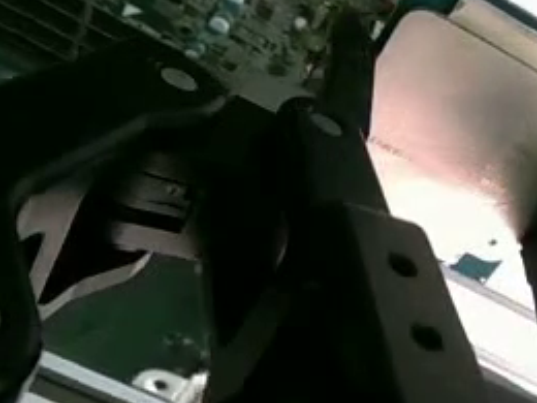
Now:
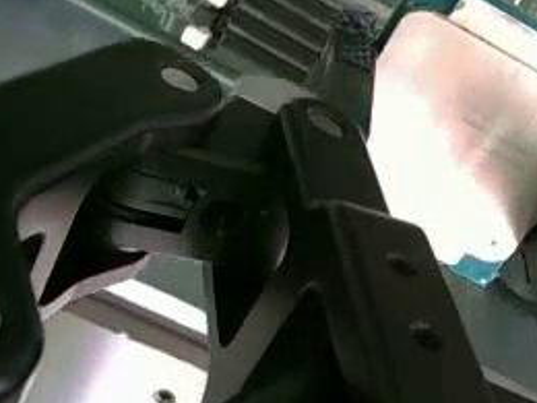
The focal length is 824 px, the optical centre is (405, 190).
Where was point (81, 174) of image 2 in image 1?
on the gripper
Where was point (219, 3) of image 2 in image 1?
out of view
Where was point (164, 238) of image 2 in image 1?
on the gripper
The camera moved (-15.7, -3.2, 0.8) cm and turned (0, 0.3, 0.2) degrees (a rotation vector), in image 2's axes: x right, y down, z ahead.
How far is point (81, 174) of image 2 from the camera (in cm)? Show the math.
In image 1: it moves with the camera, so can't triangulate
Estimated depth ~ 8.8 cm
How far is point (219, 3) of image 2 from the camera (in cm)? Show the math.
In image 1: out of view, so can't triangulate
Estimated depth ~ 30.5 cm
